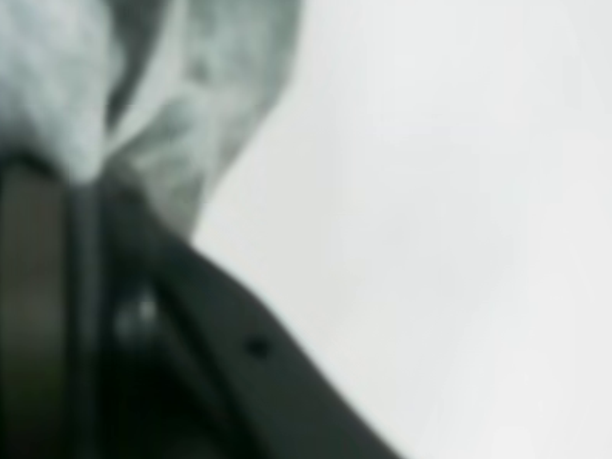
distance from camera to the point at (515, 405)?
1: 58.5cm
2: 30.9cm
2
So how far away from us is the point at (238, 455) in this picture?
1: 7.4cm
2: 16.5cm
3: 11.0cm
1
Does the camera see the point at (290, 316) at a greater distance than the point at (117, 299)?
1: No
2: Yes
2
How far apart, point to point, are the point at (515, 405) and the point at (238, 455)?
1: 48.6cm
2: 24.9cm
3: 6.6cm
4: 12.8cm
2
